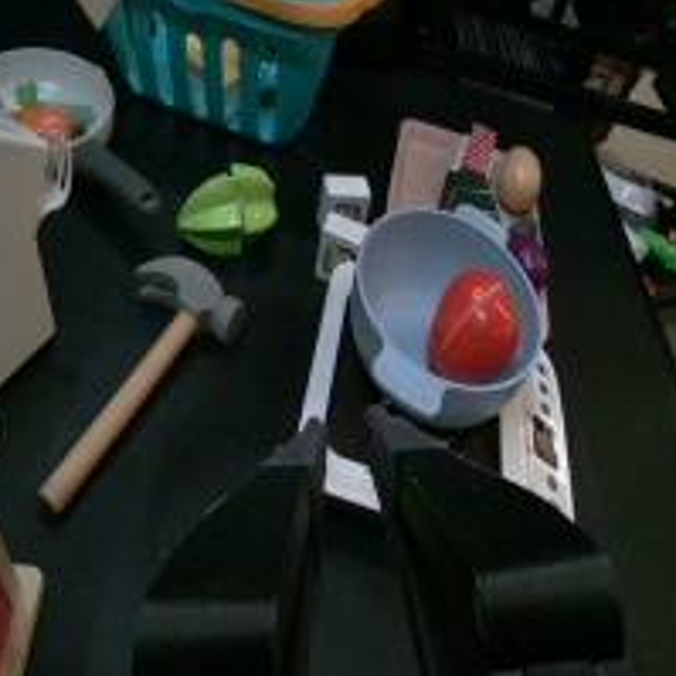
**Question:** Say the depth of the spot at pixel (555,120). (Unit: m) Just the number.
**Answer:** 0.689

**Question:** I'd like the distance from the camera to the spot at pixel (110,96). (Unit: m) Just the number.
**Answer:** 0.456

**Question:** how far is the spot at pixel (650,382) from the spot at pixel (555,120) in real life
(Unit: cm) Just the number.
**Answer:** 32.7

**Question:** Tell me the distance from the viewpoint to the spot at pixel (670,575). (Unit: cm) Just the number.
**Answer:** 36.6

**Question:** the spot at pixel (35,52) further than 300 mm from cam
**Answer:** Yes

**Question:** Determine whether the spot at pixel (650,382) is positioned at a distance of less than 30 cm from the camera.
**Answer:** No

